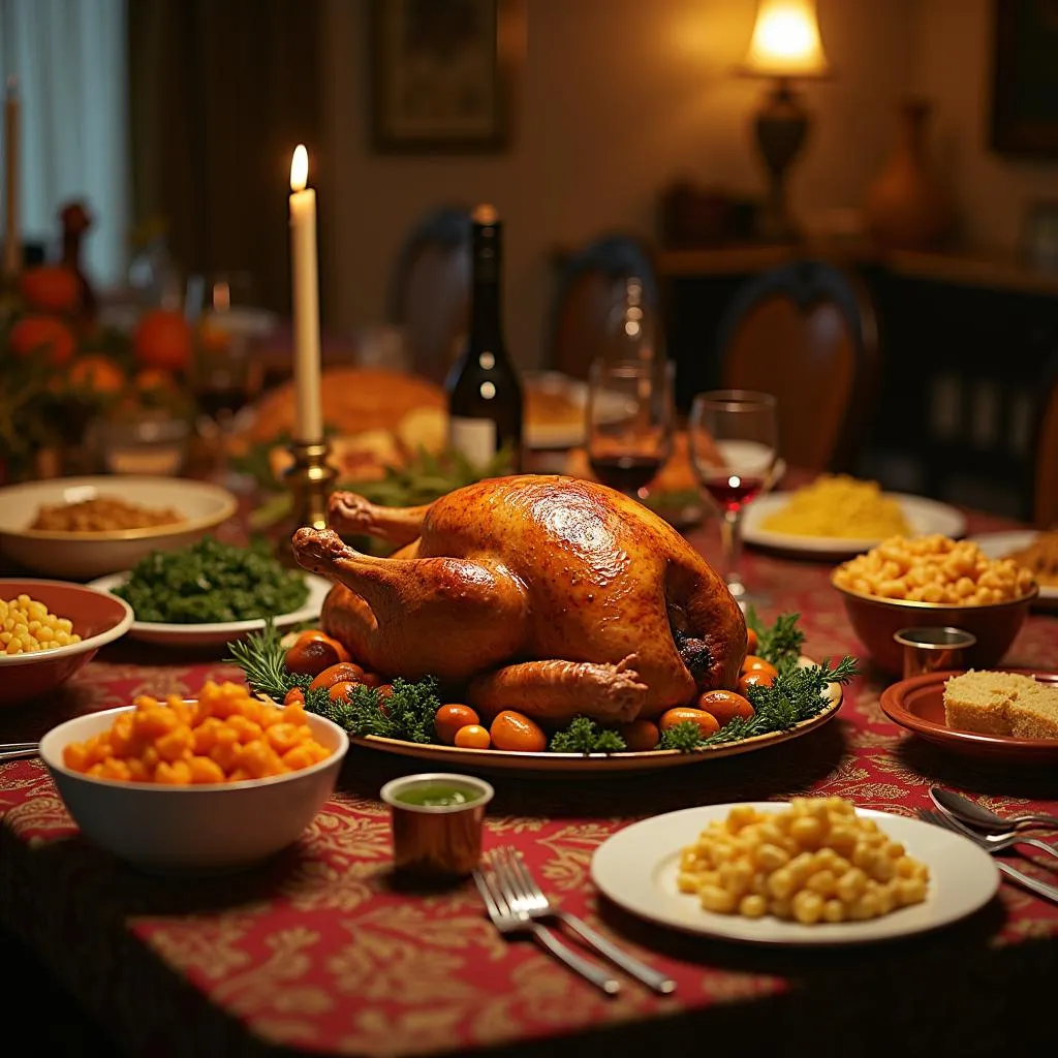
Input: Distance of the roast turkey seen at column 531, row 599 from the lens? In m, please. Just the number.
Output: 1.876
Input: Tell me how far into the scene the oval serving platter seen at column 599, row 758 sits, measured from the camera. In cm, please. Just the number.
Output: 180.6
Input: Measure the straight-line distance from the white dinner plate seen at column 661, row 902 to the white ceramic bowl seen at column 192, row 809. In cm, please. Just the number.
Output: 31.3
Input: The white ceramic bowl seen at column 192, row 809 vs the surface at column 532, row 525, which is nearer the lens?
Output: white ceramic bowl seen at column 192, row 809
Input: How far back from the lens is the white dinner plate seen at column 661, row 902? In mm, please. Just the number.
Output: 1621
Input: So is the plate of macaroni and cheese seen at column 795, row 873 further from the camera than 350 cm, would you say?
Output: No
